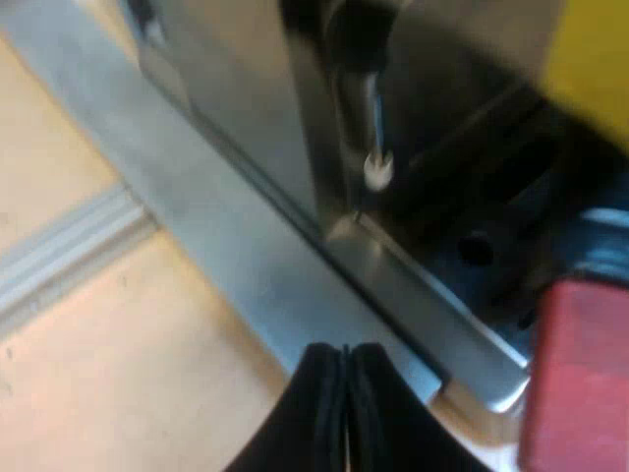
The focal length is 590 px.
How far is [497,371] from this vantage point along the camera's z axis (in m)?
0.268

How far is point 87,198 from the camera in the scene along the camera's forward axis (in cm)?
37.4

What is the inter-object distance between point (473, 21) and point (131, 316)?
0.273 meters

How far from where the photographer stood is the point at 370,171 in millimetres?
287

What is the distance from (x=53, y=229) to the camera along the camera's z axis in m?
0.350

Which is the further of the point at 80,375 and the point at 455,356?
the point at 80,375

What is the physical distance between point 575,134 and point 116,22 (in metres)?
0.292

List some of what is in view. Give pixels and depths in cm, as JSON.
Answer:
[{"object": "drip tray", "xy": [462, 330], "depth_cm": 27.7}, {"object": "grey metal rail", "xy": [68, 250], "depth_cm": 33.9}, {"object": "pale wooden tabletop", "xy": [128, 363], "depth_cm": 33.4}]

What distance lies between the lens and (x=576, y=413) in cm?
13.9

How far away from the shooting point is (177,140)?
0.339 metres

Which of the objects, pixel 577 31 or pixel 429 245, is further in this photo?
pixel 429 245

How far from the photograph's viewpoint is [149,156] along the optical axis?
1.099 feet

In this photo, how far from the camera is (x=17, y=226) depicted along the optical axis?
0.367 metres

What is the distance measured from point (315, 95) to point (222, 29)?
0.163 ft

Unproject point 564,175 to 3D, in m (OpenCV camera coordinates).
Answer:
(0.125, -0.039, 0.309)

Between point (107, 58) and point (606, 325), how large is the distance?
333 millimetres

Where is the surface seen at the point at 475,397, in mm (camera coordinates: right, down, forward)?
(68, 66, 268)

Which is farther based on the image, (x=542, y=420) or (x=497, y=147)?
(x=497, y=147)
